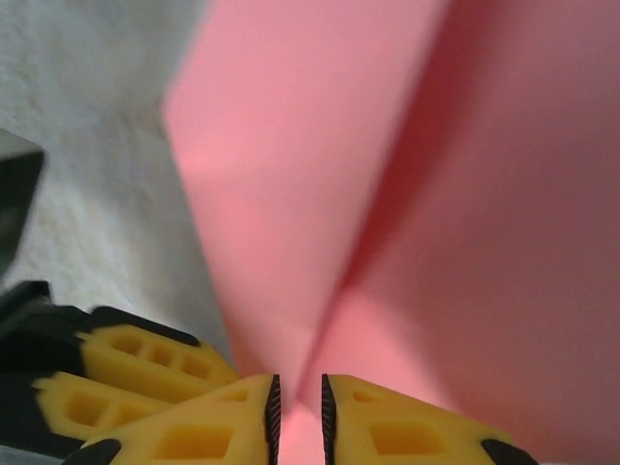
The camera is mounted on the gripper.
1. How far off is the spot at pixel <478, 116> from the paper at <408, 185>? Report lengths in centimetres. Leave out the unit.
2.1
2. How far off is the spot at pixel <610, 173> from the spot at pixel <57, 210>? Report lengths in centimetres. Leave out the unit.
33.2
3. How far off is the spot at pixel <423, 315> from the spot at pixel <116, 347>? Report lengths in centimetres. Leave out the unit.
9.8
